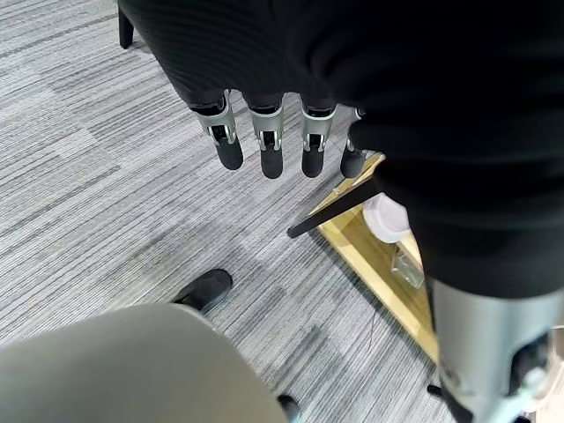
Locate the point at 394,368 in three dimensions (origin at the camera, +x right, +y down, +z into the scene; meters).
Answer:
(0.255, 0.340, 0.666)

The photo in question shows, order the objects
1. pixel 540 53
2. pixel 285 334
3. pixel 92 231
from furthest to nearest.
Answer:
pixel 285 334
pixel 92 231
pixel 540 53

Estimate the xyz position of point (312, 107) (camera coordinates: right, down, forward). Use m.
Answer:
(0.012, -0.060, 0.138)

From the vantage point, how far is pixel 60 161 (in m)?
0.53

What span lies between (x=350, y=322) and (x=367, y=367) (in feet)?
0.35

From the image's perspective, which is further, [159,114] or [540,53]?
[159,114]

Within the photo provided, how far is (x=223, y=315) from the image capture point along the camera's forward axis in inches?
22.02

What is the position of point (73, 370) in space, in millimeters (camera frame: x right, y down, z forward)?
(-92, 61, 118)

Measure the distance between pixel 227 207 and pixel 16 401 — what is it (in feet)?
1.74

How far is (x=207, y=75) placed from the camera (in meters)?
0.08

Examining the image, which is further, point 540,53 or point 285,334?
point 285,334

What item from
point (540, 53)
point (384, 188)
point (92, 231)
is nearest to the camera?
point (540, 53)

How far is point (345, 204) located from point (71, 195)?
1.665 feet

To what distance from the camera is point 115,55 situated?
627 mm

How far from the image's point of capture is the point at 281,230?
2.131ft

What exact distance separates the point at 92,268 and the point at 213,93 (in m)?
0.53

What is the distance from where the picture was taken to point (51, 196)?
512mm

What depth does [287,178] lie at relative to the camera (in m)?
0.69

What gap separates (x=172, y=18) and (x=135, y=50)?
762mm

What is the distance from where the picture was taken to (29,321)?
459 mm

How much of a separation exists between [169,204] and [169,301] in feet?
0.64

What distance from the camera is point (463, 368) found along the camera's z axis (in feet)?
0.22
